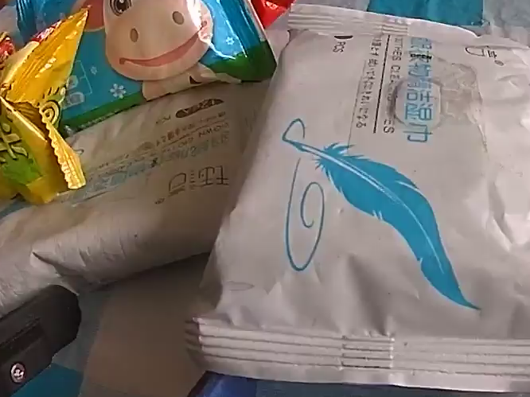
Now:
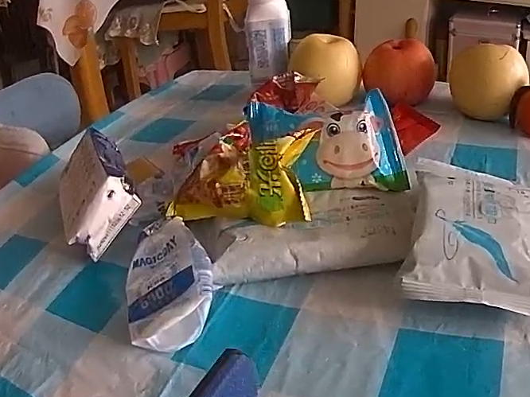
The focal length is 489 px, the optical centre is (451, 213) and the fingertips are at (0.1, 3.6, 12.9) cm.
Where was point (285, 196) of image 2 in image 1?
[34, 154]
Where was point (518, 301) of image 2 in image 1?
[481, 356]
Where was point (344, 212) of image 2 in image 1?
[153, 150]
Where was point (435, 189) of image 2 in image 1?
[302, 68]
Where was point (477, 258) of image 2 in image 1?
[371, 259]
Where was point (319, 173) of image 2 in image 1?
[120, 83]
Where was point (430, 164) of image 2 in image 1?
[316, 13]
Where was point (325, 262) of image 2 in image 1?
[93, 268]
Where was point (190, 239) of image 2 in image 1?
out of view
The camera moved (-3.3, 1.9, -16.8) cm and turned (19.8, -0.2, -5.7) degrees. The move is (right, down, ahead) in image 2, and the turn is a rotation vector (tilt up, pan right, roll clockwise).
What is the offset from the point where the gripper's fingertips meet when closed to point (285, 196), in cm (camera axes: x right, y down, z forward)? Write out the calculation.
In image 1: (34, 154)
Lens distortion: too large to triangulate
Depth ≈ 28.5 cm
Right of the camera ≈ -10.1 cm
Down from the camera ≈ -1.0 cm
Offset = (right, down, depth) − fingertips = (-10.1, -1.0, 28.5) − (0.1, 3.6, 12.9) = (-10.2, -4.6, 15.6) cm
Between the fingers? no
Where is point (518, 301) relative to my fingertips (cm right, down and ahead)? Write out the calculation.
In image 1: (481, 356)
Lens distortion: small
With the camera's turn undone = (481, 356) rotated by (-19.8, 0.2, 5.7) degrees = (462, 572)
Disparity in y = 572 − 301 = 271 px
Pixels from centre = 572 − 213 = 359 px
Depth = (focal length × move down − pixels from centre × move ahead) ÷ disparity = (489 × 1.9 − 359 × (-16.8)) ÷ 271 = (929.1 − (-6031.2)) ÷ 271 = 6960.3 ÷ 271 = 25.7 cm
Right of the camera = (x − centre x) × depth ÷ focal length = (518 − 451) × 25.7 ÷ 489 = 3.5 cm
Down from the camera = (y − centre y) × depth ÷ focal length = (301 − 213) × 25.7 ÷ 489 = 4.6 cm
Offset = (right, down, depth) − fingertips = (3.5, 4.6, 25.7) − (0.1, 3.6, 12.9) = (3.4, 1.0, 12.8) cm
Between the fingers? no
